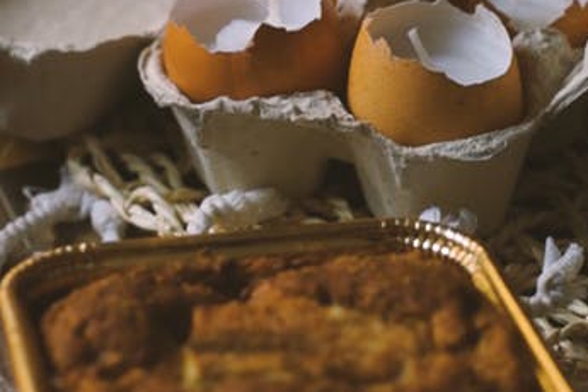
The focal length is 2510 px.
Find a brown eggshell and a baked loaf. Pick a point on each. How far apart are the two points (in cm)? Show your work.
Brown eggshell: at (259, 60), depth ~ 59.6 cm
Baked loaf: at (292, 377), depth ~ 50.0 cm
Gap across the image ~ 6.0 cm
Depth gap = 59.6 - 50.0 = 9.6 cm
Total distance = sqrt(gap across the image**2 + depth gap**2) = sqrt(6.0**2 + 9.6**2) = 11.3 cm
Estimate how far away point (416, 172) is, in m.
0.585
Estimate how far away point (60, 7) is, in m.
0.706
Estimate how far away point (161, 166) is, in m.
0.640
